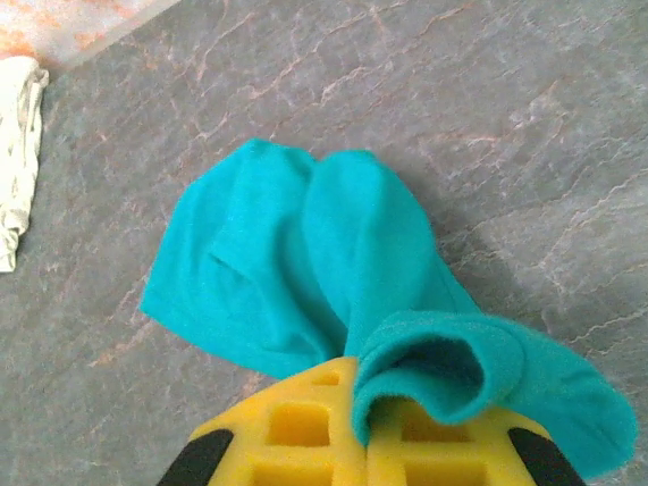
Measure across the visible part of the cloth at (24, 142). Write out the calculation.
True size ≈ 19.9 cm
Opposite edges: (24, 57), (24, 232)
Size in the image = 232 - 57 = 175 px
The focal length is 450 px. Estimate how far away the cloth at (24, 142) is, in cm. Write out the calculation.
Distance from the camera = focal length · true size / size in the image = 450 · 19.9 / 175 = 51.2 cm
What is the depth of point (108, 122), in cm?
43.2
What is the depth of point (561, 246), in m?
0.221
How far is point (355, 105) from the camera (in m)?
0.294
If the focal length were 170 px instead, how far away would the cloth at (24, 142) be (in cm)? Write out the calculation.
Distance from the camera = focal length · true size / size in the image = 170 · 19.9 / 175 = 19.3 cm
